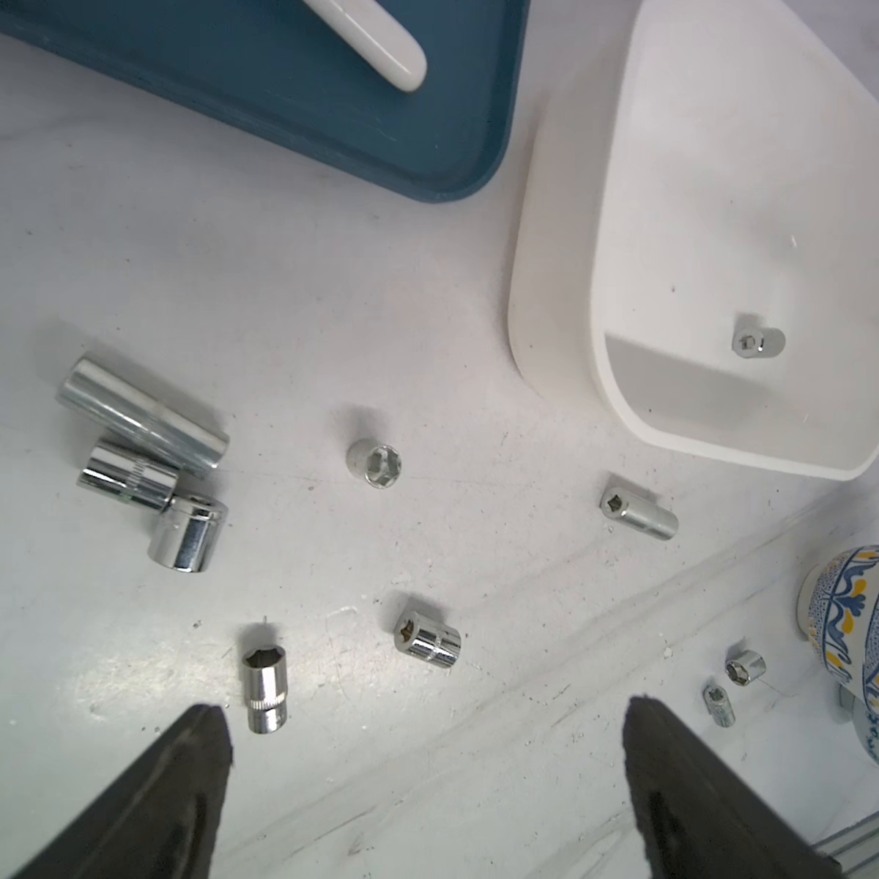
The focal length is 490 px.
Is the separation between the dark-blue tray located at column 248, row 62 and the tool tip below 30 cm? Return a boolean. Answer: True
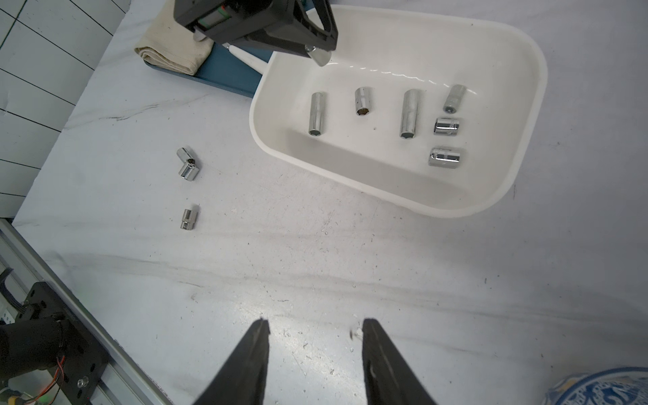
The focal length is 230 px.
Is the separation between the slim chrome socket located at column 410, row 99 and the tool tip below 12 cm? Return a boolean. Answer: False
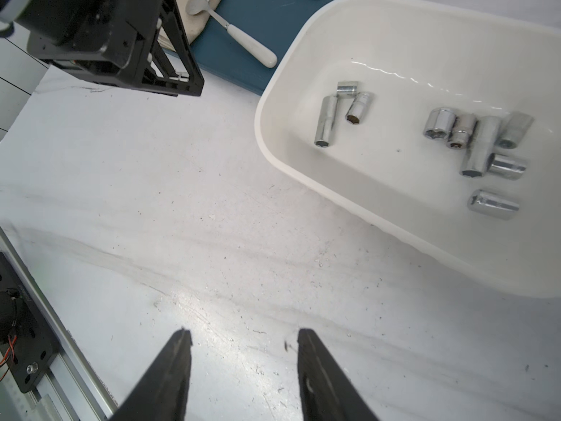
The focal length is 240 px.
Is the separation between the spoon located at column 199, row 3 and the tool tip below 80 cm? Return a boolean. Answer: True
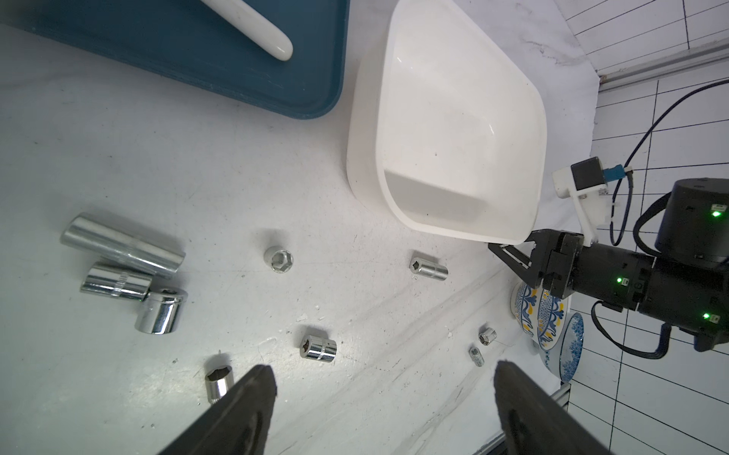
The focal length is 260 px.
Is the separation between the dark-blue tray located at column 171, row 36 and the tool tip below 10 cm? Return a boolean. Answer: False
